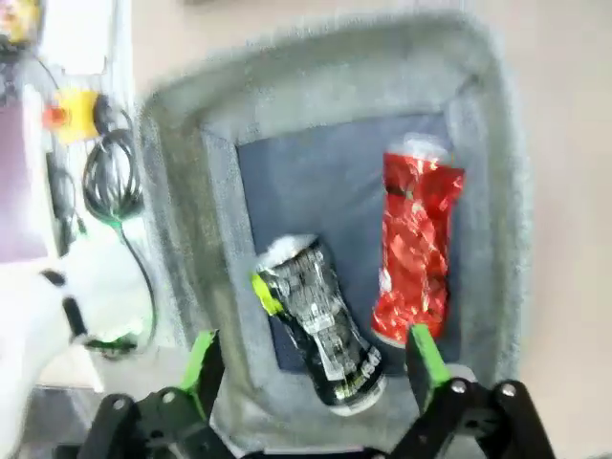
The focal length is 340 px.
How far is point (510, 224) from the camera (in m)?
0.17
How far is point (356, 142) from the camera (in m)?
0.24
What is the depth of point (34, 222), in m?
0.51
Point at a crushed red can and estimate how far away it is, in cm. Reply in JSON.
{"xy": [424, 185], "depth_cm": 18.8}
